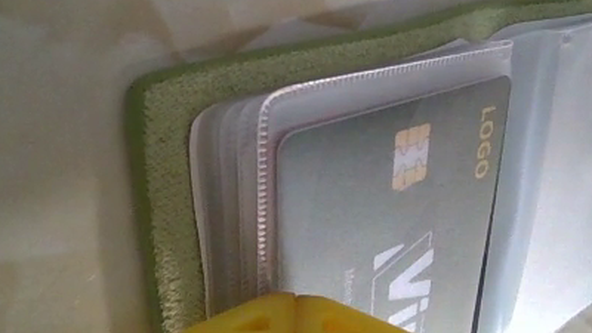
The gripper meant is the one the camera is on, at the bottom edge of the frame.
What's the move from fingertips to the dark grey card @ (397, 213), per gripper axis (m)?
0.02 m right, then 0.01 m up, then 0.02 m forward.
